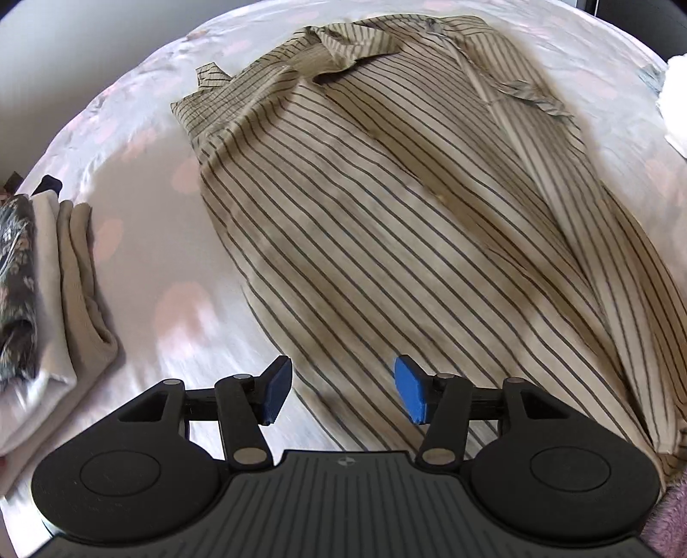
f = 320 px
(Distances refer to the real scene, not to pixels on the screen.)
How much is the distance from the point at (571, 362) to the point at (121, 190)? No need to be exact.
52 cm

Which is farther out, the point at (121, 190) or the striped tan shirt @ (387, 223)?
the point at (121, 190)

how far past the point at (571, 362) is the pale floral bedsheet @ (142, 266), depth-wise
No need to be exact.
11 cm

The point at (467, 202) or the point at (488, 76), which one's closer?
the point at (467, 202)

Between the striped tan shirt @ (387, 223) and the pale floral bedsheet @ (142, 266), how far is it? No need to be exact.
25 cm

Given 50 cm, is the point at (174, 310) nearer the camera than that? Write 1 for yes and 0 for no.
1

